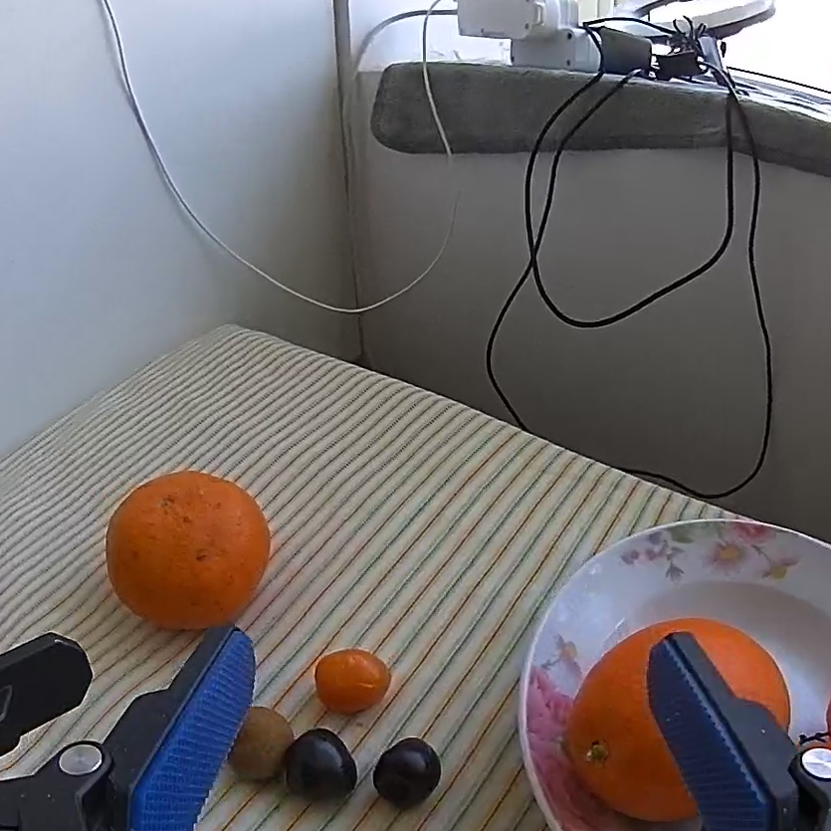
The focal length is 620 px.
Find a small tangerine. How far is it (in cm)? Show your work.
Position in the image: (350, 679)
Endpoints: (313, 682), (391, 682)
Span in pixels = 391 - 313 = 78 px
True span ~ 2.9 cm
Depth = focal length * true span / span in pixels = 620 * 2.9 / 78 = 23.1 cm
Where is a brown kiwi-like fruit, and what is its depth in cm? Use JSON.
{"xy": [261, 743], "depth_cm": 19.3}
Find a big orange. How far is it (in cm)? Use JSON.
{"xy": [189, 549], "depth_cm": 23.0}
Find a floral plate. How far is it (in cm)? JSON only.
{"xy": [761, 574], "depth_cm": 23.9}
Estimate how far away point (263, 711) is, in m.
0.204
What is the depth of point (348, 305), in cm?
63.0
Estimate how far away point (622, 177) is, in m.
0.404
